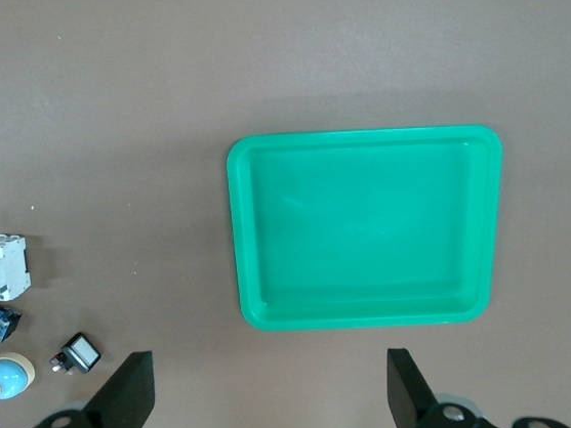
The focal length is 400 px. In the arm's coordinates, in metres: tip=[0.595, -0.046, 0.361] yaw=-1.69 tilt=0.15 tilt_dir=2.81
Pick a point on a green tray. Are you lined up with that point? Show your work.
Green tray: at (363, 228)
Spot straight below the gripper: (294, 186)
Gap right in the picture ≈ 0.093 m
Gap up in the picture ≈ -0.058 m
Picture right, in the arm's axes = (cos(yaw), sin(yaw)) = (cos(-1.69), sin(-1.69)) = (-0.119, -0.993)
Picture up, in the arm's axes = (-sin(yaw), cos(yaw)) = (0.993, -0.119)
Move = gap right × picture right + gap up × picture up = 0.093 × (-0.119, -0.993) + (-0.058) × (0.993, -0.119) = (-0.069, -0.085) m
Goal = tip + move = (0.595, -0.046) + (-0.069, -0.085) = (0.526, -0.131) m
Length of the move = √((-0.069)² + (-0.085)²) = 0.109 m
Lined up (within 0.02 m)? 0.109 ≥ 0.02, so no
